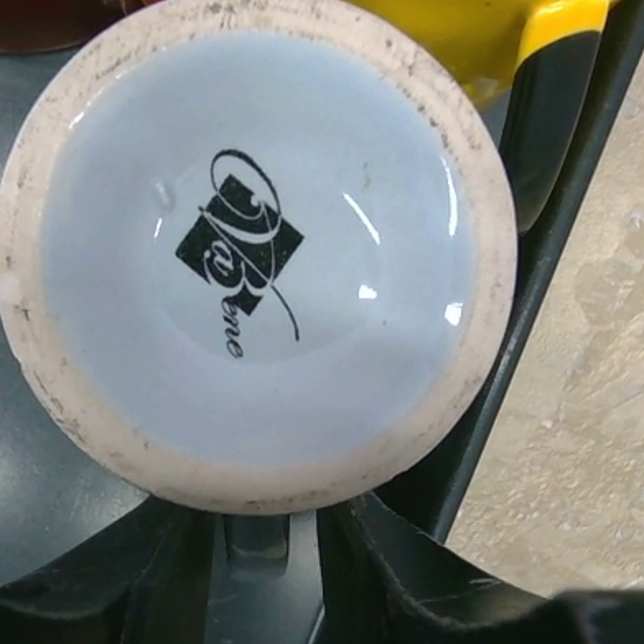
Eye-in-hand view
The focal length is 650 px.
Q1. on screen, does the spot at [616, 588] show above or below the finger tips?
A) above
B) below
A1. B) below

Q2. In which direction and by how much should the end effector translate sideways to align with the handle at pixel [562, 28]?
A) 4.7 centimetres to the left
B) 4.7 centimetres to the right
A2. B) 4.7 centimetres to the right

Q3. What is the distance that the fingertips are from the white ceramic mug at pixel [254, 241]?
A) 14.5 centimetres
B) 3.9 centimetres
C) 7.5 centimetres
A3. C) 7.5 centimetres

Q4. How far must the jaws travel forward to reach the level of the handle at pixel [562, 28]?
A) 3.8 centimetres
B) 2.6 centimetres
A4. B) 2.6 centimetres

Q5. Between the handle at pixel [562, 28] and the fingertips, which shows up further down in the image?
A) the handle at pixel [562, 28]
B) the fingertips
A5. B) the fingertips

